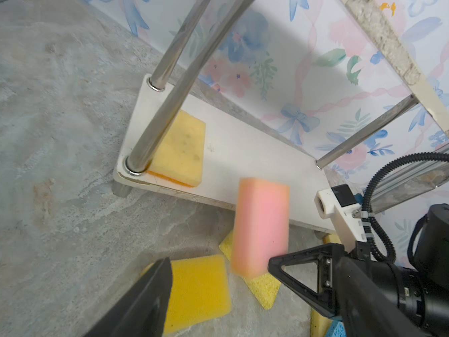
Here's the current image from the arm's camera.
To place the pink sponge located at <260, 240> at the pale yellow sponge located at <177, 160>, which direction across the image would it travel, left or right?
left
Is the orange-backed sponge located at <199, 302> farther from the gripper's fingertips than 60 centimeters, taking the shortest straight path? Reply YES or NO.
NO
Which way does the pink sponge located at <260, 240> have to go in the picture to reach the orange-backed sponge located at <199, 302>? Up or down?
down
